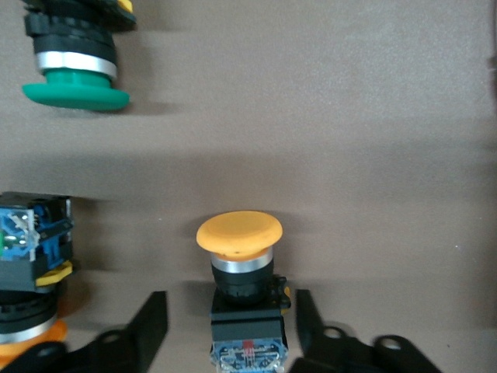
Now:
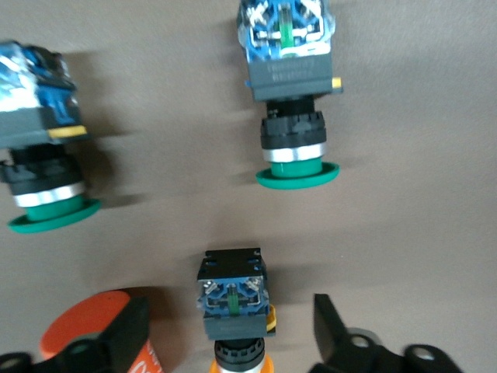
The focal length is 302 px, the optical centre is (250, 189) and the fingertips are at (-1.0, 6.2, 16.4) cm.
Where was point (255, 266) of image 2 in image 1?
[40, 204]
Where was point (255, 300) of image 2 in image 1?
[22, 241]
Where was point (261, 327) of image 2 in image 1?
[28, 277]
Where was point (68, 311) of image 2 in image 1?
out of view
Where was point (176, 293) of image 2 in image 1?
out of view
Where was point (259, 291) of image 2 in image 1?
[28, 229]
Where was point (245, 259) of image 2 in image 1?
[34, 198]
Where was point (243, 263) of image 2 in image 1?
[28, 201]
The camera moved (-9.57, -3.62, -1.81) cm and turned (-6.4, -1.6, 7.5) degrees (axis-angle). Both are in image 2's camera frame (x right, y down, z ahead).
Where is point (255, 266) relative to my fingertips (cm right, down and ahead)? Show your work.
Same point in image 1: (40, 204)
Lens distortion: small
Without the rotation = (40, 204) rotated by (6.4, 1.6, -7.5) degrees = (55, 197)
Shift in x = 55 - 255 = -200 px
Pixels from centre = 55 - 250 = -195 px
Depth = (focal length × move right - pixels from centre × move ahead) / shift = (302 × (-9.57) - (-195) × (-1.81)) / (-200) = (-2890.14 - 352.95) / (-200) = -3243.09 / (-200) = 16.2 cm
Right of the camera = (x - centre x) × depth / focal length = (255 - 250) × 16.2 / 302 = 0.3 cm
Down from the camera = (y - centre y) × depth / focal length = (266 - 189) × 16.2 / 302 = 4.1 cm
From the fingertips = (right, down, depth) - fingertips = (0.3, 4.1, 16.2) - (-1.0, 6.2, 16.4) = (1.3, -2.1, -0.2) cm
Between the fingers? no
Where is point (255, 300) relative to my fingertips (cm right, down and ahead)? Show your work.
Same point in image 1: (22, 241)
Lens distortion: small
Without the rotation = (22, 241) rotated by (6.4, 1.6, -7.5) degrees = (45, 234)
Shift in x = 45 - 255 = -210 px
Pixels from centre = 45 - 250 = -205 px
Depth = (focal length × move right - pixels from centre × move ahead) / shift = (302 × (-9.57) - (-205) × (-1.81)) / (-210) = (-2890.14 - 371.05) / (-210) = -3261.19 / (-210) = 15.5 cm
Right of the camera = (x - centre x) × depth / focal length = (255 - 250) × 15.5 / 302 = 0.3 cm
Down from the camera = (y - centre y) × depth / focal length = (300 - 189) × 15.5 / 302 = 5.7 cm
From the fingertips = (right, down, depth) - fingertips = (0.3, 5.7, 15.5) - (-1.0, 6.2, 16.4) = (1.3, -0.5, -0.9) cm
Between the fingers? yes
